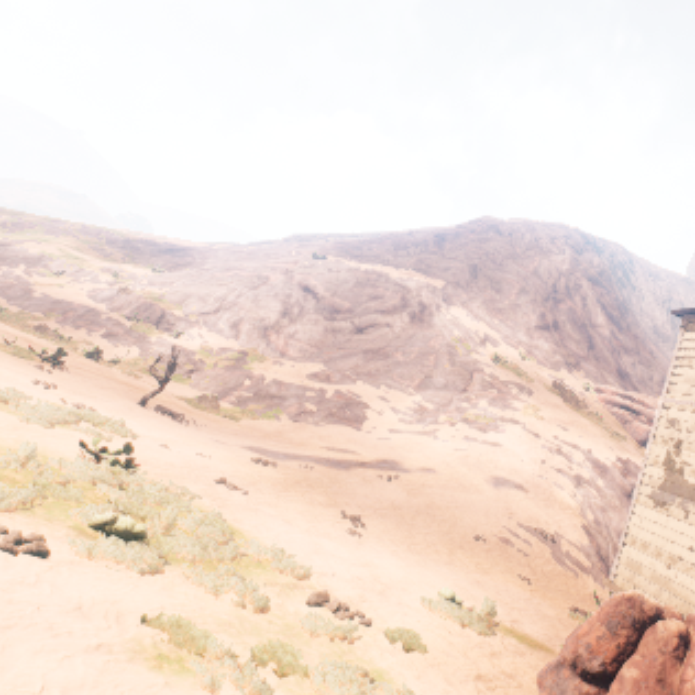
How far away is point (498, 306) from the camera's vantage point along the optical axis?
50.2 meters

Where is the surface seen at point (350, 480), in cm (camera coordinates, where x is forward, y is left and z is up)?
(2118, -28, -358)

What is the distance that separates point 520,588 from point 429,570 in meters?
3.20

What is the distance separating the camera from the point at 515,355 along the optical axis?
142 feet

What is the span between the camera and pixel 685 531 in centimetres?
1364

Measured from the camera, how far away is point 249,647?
8157mm

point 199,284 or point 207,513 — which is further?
point 199,284

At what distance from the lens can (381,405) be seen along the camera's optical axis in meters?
32.5

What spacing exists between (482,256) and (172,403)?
34.5 metres

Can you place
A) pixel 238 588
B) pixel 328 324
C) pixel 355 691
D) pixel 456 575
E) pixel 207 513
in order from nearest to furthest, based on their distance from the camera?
pixel 355 691 < pixel 238 588 < pixel 207 513 < pixel 456 575 < pixel 328 324

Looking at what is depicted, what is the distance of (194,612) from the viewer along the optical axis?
858cm

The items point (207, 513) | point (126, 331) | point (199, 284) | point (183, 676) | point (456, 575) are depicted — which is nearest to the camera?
point (183, 676)

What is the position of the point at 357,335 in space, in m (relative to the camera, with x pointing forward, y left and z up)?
(41.30, -0.80, 0.85)

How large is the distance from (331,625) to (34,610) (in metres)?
3.60

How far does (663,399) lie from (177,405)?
55.6ft

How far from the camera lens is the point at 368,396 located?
1300 inches

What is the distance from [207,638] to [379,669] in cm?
222

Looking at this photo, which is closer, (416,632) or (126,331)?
(416,632)

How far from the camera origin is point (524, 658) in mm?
11585

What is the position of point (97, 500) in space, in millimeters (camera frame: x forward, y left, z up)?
(11350, 3369, -2009)

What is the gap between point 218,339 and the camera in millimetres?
39926

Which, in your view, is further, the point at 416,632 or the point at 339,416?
the point at 339,416

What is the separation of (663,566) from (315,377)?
77.6ft
